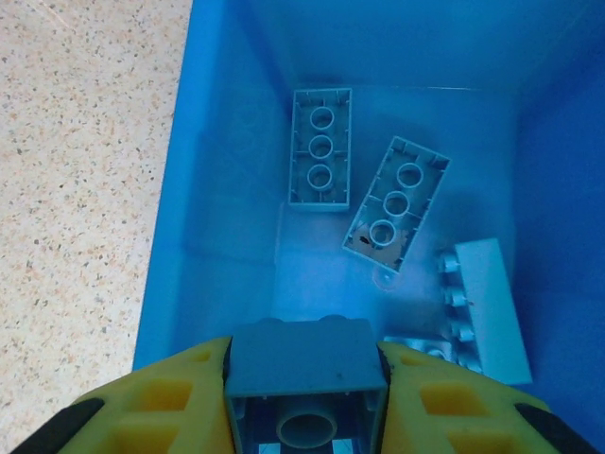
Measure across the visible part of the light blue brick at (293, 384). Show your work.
Real span ≈ 3.1 cm
Edges: (225, 385), (387, 384)
Span in the image = √((387 − 225)² + (385 − 384)²) = 162 px
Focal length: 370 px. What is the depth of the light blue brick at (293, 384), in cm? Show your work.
Distance from the camera = focal length × real span ÷ span in the image = 370 × 3.1 ÷ 162 = 7.1 cm
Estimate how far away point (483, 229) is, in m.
0.194
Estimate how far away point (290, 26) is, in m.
0.165
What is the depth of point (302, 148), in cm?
19.9
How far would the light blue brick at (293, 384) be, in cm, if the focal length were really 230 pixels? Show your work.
Distance from the camera = focal length × real span ÷ span in the image = 230 × 3.1 ÷ 162 = 4.4 cm
